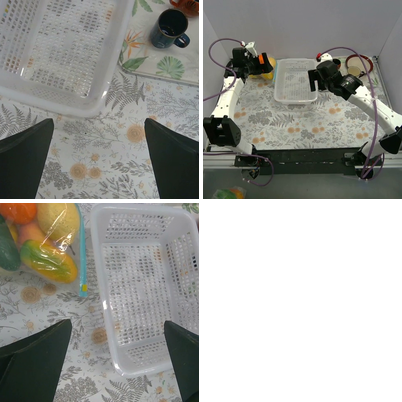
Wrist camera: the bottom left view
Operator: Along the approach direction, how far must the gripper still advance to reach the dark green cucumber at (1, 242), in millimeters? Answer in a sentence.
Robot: The forward offset of the dark green cucumber at (1, 242) from the gripper's fingertips along the gripper's pointing direction is 158 mm.
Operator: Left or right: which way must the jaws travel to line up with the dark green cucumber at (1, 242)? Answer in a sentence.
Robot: With respect to the fingers, the dark green cucumber at (1, 242) is located on the left.
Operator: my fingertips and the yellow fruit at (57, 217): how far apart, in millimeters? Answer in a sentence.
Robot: Distance from the claw tips to the yellow fruit at (57, 217) is estimated at 231 mm.
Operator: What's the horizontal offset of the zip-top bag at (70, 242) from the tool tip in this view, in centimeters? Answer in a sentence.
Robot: The left/right gap between the gripper fingers and the zip-top bag at (70, 242) measures 9.2 cm to the left.
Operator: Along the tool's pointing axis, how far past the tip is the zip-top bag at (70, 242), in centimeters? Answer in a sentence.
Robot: Looking down the gripper's axis, the fingertips are behind the zip-top bag at (70, 242) by 20.5 cm.
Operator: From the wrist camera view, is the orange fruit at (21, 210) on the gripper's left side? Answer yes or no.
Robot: yes
